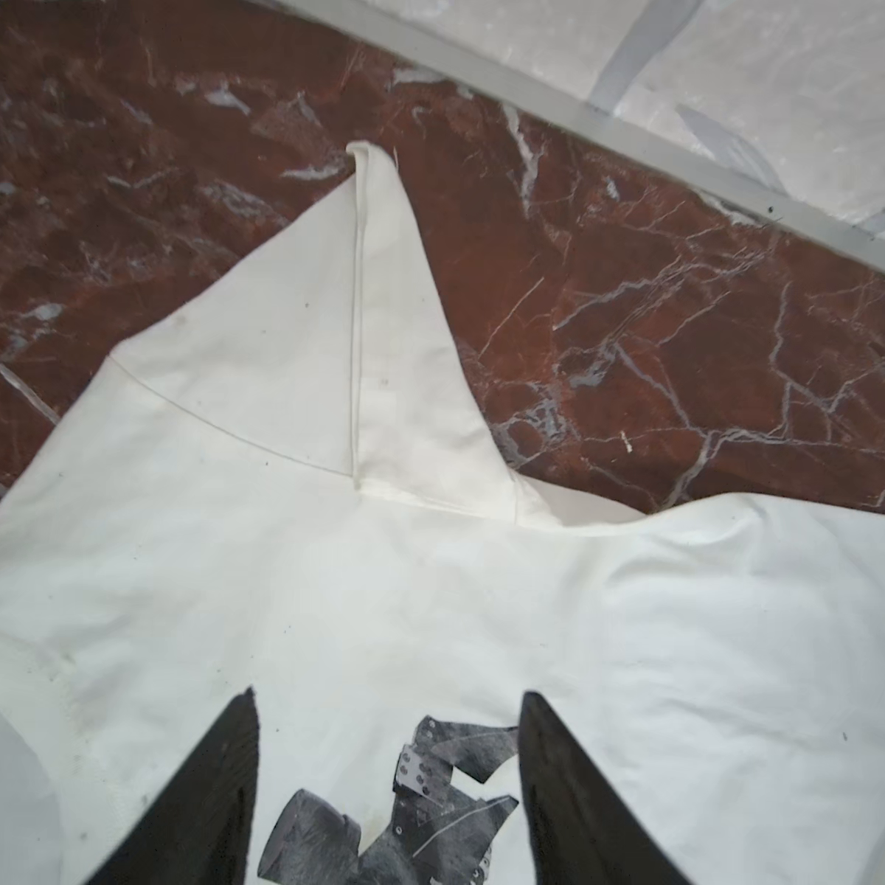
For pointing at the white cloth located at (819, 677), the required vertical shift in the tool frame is down.
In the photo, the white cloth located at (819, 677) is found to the right of the gripper.
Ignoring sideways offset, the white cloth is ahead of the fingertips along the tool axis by 13 centimeters.
